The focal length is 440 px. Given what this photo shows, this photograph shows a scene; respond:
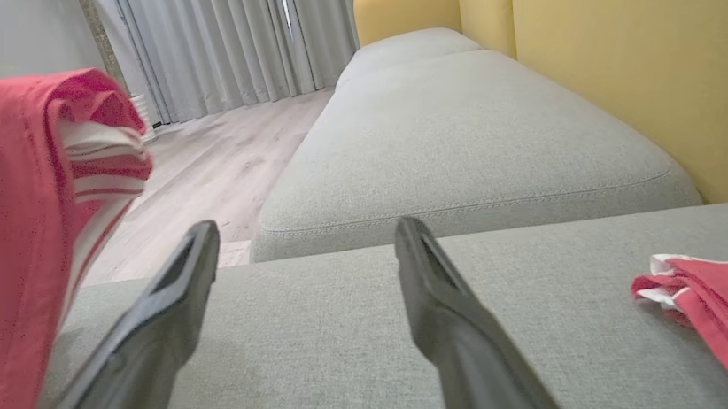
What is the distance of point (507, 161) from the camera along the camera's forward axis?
58.8cm

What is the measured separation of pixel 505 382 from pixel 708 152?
24.33 inches

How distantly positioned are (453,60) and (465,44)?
0.426 m

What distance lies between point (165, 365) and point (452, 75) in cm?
111.1

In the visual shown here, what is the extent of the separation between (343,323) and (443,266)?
0.228m

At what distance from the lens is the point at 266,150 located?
220.8 cm

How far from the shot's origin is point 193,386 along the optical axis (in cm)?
27.3

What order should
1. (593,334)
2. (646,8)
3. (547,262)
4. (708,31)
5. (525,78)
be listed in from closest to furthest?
(593,334)
(547,262)
(708,31)
(646,8)
(525,78)

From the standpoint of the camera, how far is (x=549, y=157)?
579mm

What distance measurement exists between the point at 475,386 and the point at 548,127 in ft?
2.127

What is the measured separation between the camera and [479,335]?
7.8 cm

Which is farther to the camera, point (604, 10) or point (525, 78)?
point (525, 78)

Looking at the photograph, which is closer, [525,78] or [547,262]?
[547,262]

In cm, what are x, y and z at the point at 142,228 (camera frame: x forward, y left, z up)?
(158.2, 85.0, -9.5)

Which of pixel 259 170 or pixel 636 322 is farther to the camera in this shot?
pixel 259 170

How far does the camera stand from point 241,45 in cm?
347.6

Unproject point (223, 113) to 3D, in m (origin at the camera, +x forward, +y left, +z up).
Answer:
(3.571, 1.186, 0.770)

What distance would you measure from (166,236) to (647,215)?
1428 millimetres

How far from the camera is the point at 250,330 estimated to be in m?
0.321

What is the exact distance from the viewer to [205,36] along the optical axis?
3461 millimetres

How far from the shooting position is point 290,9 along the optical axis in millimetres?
3358

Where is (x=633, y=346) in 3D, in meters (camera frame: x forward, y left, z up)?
(0.258, -0.146, -0.077)

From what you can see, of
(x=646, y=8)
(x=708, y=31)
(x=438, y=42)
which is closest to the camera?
(x=708, y=31)
